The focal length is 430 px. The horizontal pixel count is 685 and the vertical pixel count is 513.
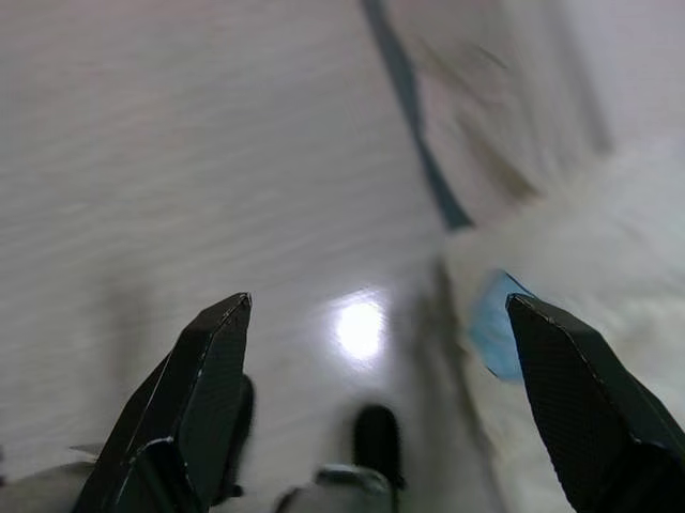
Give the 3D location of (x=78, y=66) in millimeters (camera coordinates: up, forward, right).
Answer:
(356, 831, -514)

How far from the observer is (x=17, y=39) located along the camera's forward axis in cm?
85.1

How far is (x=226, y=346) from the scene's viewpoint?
0.090 metres

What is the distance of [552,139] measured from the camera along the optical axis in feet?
0.860

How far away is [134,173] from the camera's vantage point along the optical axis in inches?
31.34

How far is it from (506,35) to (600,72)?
0.074 meters

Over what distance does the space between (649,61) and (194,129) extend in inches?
27.97

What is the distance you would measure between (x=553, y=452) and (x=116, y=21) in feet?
3.327

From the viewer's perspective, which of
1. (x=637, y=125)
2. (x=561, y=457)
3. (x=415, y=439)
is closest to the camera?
(x=561, y=457)

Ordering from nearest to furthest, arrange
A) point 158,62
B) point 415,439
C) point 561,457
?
point 561,457 < point 415,439 < point 158,62

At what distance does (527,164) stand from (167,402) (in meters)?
0.281

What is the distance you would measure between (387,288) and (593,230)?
428mm

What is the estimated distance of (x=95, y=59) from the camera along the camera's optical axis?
829 millimetres

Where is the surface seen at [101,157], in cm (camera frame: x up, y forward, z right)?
(17.6, 80.7, -45.7)

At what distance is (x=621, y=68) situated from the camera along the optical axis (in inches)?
9.15

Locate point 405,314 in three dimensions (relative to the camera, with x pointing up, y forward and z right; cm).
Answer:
(-9.4, 64.6, 8.9)

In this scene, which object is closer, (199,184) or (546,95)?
(546,95)

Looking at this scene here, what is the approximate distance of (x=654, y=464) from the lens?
65 mm

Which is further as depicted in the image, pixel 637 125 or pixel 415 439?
pixel 415 439

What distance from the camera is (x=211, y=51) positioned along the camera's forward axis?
2.621 ft

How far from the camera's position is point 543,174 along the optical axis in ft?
0.910

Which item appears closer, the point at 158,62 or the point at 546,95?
the point at 546,95

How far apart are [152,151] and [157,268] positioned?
0.216 m
